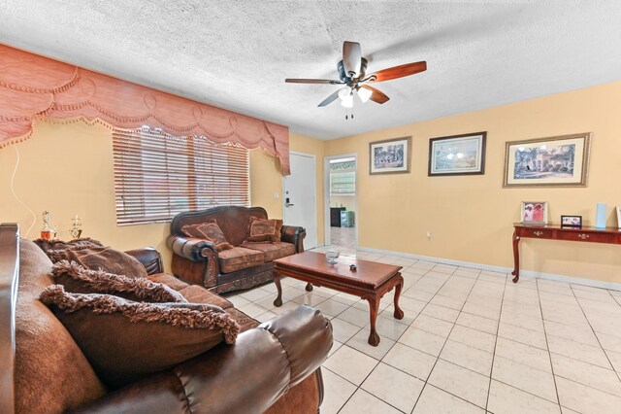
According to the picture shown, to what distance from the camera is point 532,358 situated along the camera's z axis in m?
1.68

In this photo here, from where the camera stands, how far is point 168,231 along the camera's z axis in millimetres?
2955

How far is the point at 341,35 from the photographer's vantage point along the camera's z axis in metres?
1.82

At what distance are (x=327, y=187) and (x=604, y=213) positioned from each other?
12.7 ft

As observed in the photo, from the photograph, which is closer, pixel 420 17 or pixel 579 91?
pixel 420 17

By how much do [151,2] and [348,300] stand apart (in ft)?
9.43

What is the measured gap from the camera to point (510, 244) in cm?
331

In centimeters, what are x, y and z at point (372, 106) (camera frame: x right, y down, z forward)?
(82, -134, 324)

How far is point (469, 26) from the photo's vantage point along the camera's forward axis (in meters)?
1.76

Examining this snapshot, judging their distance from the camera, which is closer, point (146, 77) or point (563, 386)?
point (563, 386)

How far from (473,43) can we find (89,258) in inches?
123

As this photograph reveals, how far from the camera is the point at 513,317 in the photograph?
2205 mm

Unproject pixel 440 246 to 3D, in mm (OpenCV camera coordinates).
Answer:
(2082, 632, 3893)

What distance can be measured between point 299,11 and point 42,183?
2.62 meters

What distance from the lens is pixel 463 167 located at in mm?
3631

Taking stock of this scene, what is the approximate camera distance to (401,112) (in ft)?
11.5

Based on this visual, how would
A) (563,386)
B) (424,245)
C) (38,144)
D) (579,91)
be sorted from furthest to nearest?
1. (424,245)
2. (579,91)
3. (38,144)
4. (563,386)

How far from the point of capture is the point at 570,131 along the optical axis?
2.90m

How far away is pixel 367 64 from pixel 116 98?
2434 millimetres

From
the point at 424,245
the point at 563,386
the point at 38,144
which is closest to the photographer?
the point at 563,386

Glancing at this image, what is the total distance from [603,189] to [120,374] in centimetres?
443

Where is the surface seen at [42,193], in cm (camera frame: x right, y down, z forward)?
(-239, -12, 216)

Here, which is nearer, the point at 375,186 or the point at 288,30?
the point at 288,30
